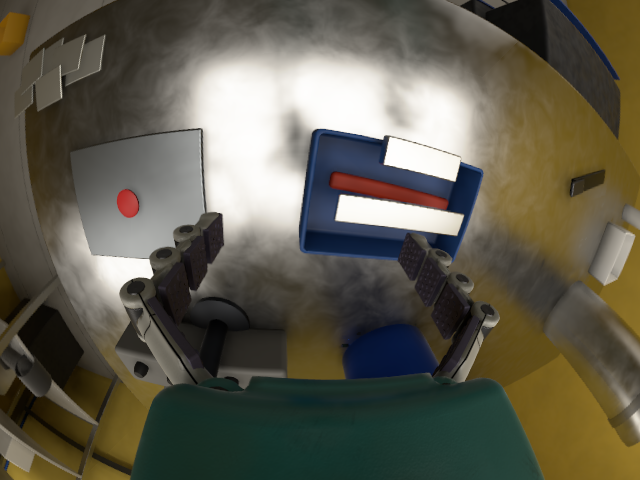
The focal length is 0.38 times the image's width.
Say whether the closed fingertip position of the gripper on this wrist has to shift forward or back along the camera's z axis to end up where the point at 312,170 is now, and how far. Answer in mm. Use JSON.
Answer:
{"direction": "forward", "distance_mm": 87}

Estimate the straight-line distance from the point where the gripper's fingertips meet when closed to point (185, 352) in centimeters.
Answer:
10.6

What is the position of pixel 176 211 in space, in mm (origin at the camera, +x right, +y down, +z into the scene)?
(-197, -39, 289)

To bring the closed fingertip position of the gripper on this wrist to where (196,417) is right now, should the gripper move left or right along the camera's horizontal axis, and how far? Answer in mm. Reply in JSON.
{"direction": "left", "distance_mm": 18}

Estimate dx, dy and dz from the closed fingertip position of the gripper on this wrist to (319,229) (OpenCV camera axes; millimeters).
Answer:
(2, -13, 176)

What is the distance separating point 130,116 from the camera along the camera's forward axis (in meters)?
0.227

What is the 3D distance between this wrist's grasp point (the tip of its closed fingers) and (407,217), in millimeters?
141

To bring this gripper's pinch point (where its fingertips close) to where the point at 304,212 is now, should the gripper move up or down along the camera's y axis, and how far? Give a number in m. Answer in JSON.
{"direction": "up", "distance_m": 0.028}

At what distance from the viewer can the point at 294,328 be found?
41.2 centimetres

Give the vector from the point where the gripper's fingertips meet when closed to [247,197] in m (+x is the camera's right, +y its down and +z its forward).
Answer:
(-0.092, -0.054, 0.151)

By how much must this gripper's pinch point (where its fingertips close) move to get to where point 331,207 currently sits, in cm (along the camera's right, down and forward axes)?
(1.8, -4.1, 16.4)

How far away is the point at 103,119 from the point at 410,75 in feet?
1.425

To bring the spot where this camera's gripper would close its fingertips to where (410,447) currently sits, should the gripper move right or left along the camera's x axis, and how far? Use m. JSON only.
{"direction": "right", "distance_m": 0.018}

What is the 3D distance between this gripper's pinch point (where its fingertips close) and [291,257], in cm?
20.3

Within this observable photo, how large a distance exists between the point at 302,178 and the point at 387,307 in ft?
0.890

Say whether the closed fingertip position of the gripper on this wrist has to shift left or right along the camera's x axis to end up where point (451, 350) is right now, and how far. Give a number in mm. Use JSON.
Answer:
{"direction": "right", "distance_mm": 50}

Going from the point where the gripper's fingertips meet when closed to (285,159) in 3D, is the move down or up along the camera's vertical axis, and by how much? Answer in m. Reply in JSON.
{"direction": "up", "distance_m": 0.098}

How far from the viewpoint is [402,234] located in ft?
1.124

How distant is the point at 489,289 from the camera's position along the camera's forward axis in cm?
43.4

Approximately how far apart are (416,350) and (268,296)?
0.906ft
